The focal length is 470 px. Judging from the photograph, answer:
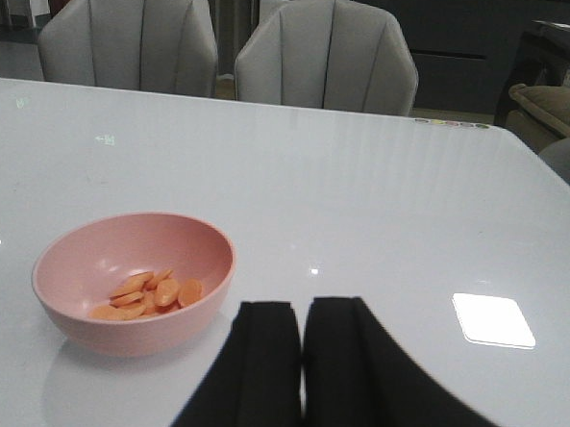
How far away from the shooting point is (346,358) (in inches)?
3.72

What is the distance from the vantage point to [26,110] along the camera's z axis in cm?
76.9

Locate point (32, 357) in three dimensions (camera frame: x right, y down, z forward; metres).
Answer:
(-0.172, 0.098, 0.329)

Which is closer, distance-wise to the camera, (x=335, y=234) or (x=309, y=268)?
(x=309, y=268)

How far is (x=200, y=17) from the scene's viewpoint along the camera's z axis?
127.9 centimetres

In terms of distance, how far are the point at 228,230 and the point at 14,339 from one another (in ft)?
0.704

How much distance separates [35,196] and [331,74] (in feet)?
3.148

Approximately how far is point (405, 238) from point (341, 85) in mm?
884

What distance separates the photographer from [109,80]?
1.366m

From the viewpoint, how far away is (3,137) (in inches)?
26.19

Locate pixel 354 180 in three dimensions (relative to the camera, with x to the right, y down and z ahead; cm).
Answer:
(9.2, -4.4, 63.0)

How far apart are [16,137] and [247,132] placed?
0.328 metres

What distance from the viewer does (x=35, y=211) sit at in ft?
1.631

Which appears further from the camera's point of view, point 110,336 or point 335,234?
point 335,234

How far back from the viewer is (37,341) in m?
0.342

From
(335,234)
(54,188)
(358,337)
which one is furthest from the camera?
(54,188)

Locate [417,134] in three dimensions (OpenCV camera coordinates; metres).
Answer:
(0.229, -0.137, 0.815)

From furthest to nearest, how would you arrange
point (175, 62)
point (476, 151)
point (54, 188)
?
point (175, 62)
point (476, 151)
point (54, 188)

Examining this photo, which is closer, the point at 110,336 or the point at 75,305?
the point at 110,336

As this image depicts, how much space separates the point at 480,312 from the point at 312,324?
0.350 metres

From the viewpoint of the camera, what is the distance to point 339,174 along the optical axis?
2.116 feet

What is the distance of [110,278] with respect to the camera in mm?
384

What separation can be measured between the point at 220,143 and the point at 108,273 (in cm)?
36.3
